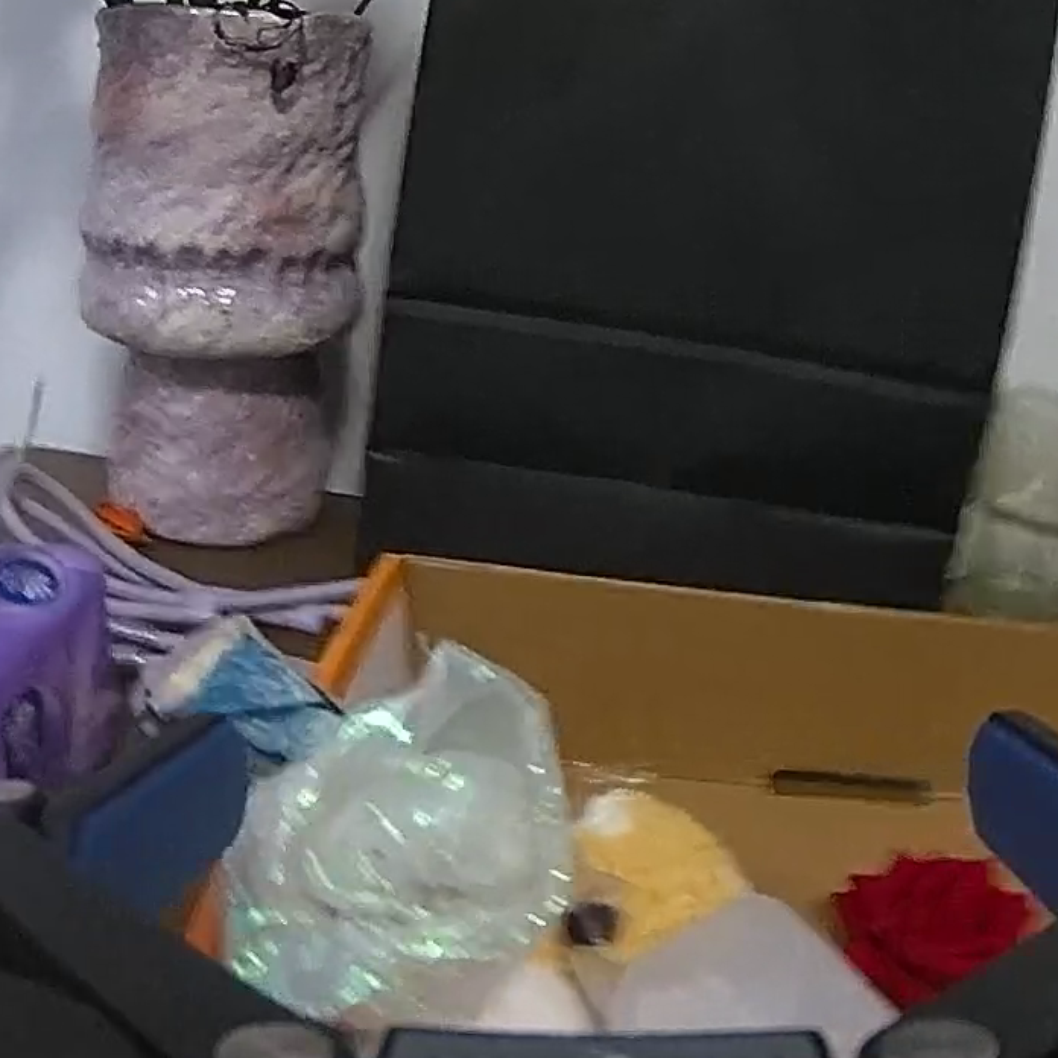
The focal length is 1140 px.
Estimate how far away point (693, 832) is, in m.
0.28
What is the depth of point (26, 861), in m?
0.08
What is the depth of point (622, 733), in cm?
37.8
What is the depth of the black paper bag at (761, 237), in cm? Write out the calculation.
Real size ~ 25.1 cm
Opposite edges: (402, 179), (1019, 279)
Apparent size = sqrt((1019 - 402)**2 + (279 - 179)**2) = 625 px
Depth = focal length * real size / apparent size = 1140 * 25.1 / 625 = 45.8 cm
